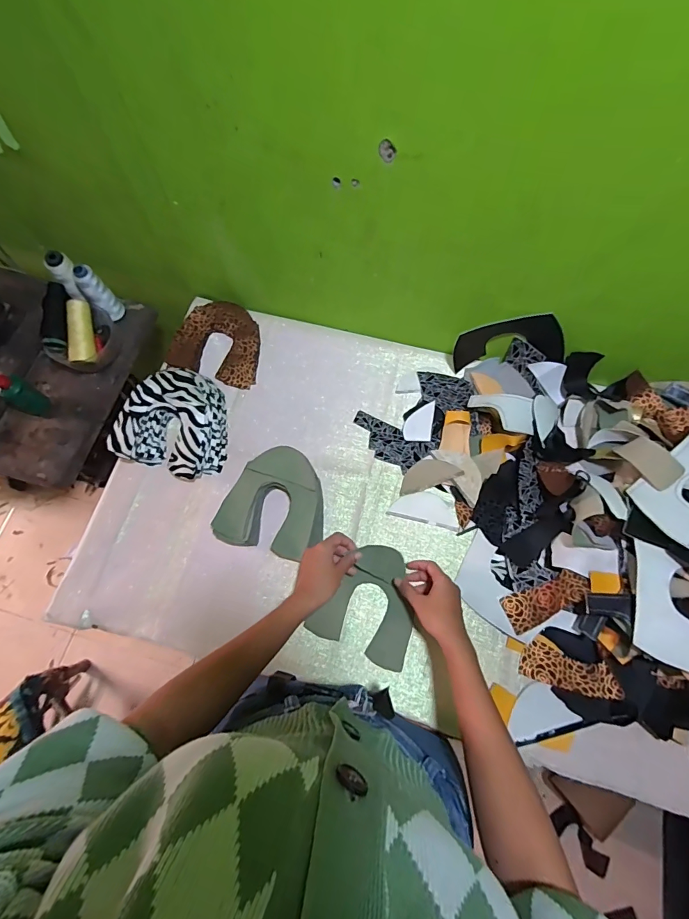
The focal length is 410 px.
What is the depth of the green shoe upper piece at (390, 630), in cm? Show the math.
Edges: (385, 546), (337, 640)
Real span ≈ 15.9 cm
Span in the image = √((385 - 337)² + (640 - 546)²) = 106 px
Depth = focal length · real span / span in the image = 410 · 15.9 / 106 = 61.5 cm
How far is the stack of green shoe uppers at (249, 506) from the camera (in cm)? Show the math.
Edges: (282, 446), (282, 558)
Real span ≈ 18.2 cm
Span in the image = 558 - 446 = 112 px
Depth = focal length · real span / span in the image = 410 · 18.2 / 112 = 66.6 cm
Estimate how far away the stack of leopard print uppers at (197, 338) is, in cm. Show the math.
Edges: (173, 335), (258, 365)
Real span ≈ 16.8 cm
Span in the image = √((258 - 173)² + (365 - 335)²) = 90 px
Depth = focal length · real span / span in the image = 410 · 16.8 / 90 = 76.5 cm
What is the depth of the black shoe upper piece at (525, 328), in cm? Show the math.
Edges: (453, 350), (564, 339)
Real span ≈ 18.5 cm
Span in the image = √((564 - 453)² + (350 - 339)²) = 112 px
Depth = focal length · real span / span in the image = 410 · 18.5 / 112 = 67.7 cm
